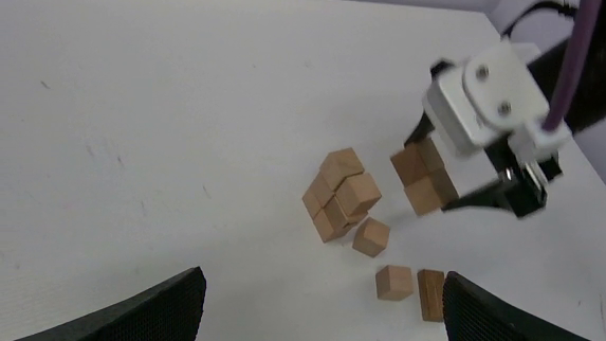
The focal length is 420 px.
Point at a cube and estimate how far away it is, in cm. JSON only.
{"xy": [357, 193], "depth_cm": 40.6}
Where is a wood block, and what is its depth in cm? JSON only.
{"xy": [393, 280], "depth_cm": 45.0}
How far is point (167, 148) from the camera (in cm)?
44.2
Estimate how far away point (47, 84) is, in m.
0.418
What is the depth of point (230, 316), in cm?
39.0
